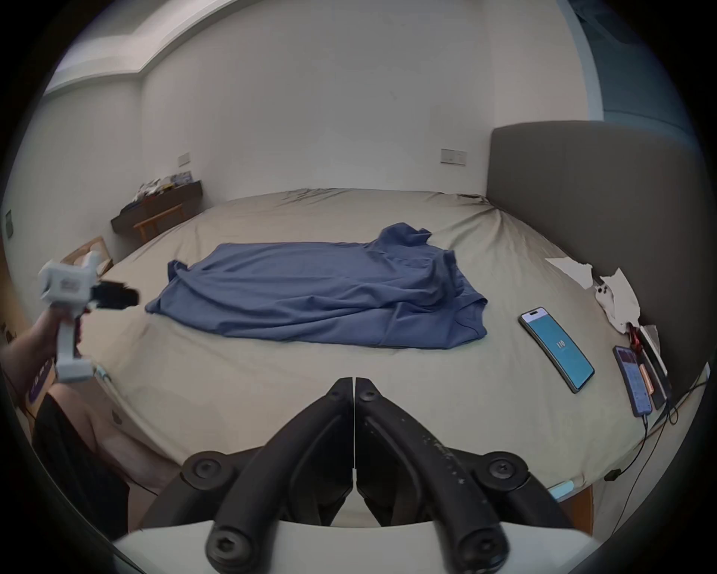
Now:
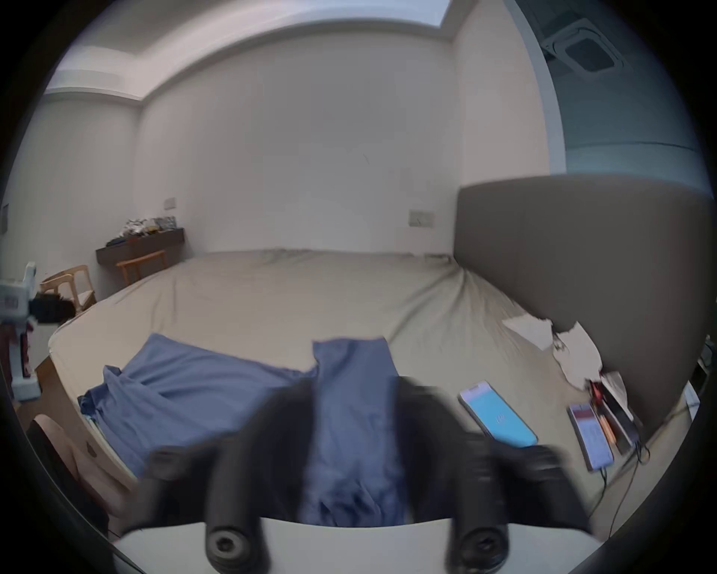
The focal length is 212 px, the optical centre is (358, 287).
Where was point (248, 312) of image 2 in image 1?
[278, 243]
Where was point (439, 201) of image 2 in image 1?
[471, 140]
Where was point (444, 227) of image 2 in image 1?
[477, 167]
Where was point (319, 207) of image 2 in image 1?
[345, 145]
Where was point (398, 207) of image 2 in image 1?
[428, 145]
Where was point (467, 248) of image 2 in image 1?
[502, 189]
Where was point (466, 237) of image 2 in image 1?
[500, 178]
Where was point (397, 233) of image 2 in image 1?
[428, 170]
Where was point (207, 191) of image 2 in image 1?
[225, 141]
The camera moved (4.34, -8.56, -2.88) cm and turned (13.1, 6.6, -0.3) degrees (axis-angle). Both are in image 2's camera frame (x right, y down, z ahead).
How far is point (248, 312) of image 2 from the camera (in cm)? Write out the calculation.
Match in image 1: (278, 243)
Lens distortion: too large to triangulate
Estimated depth ≈ 68.1 cm
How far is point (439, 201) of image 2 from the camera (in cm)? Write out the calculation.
Match in image 1: (471, 140)
Lens distortion: too large to triangulate
Estimated depth ≈ 132.4 cm
